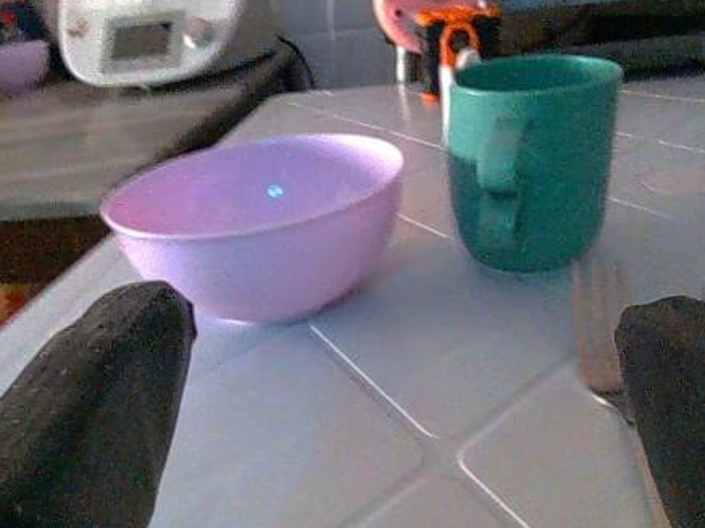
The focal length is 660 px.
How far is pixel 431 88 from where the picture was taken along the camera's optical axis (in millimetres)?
666

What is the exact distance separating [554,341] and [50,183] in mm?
470

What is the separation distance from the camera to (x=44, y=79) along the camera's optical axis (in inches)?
42.66

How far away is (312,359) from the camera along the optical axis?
0.918 feet

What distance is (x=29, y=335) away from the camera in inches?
13.12

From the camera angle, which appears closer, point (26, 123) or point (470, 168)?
point (470, 168)

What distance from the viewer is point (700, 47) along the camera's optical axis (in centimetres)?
62.0

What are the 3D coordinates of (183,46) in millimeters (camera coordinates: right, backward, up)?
(-222, -853, 285)

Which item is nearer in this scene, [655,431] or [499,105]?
[655,431]

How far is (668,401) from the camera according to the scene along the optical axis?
88 mm

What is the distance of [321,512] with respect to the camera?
203 mm

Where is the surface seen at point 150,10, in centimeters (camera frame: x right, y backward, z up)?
(-27.3, -88.0, 34.2)

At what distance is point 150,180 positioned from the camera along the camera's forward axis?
329mm

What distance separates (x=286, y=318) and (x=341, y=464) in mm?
86

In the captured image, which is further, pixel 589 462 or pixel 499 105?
pixel 499 105

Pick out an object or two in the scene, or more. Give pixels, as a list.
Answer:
- fork (600, 346)

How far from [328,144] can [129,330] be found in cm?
29.1

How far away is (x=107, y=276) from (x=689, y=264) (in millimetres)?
315
